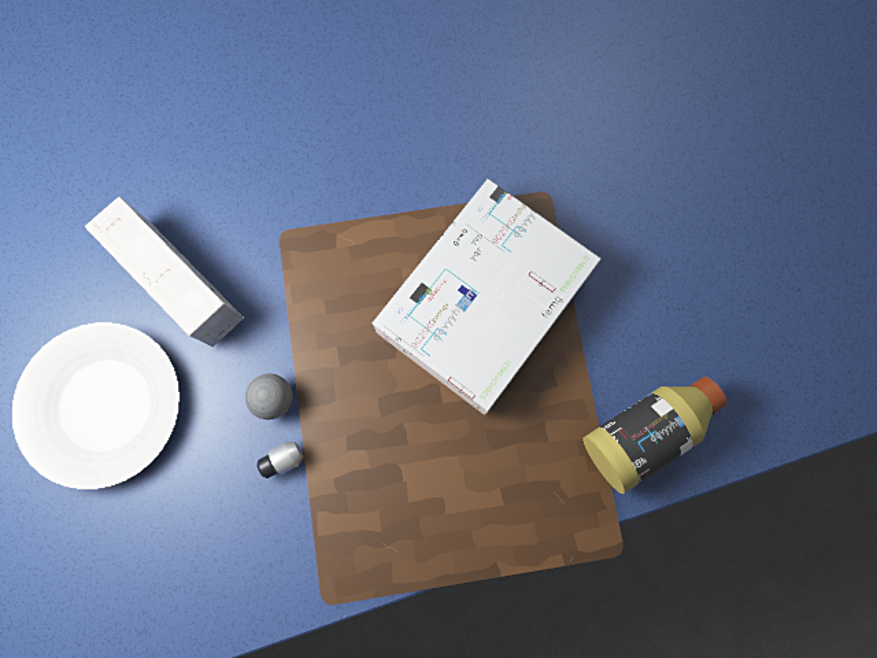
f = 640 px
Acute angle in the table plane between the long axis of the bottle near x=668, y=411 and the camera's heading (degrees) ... 57°
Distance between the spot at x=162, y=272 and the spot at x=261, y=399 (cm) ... 13.5 cm
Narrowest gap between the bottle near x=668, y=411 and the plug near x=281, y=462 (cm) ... 24.0 cm
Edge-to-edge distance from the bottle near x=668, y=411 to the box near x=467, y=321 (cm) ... 7.7 cm
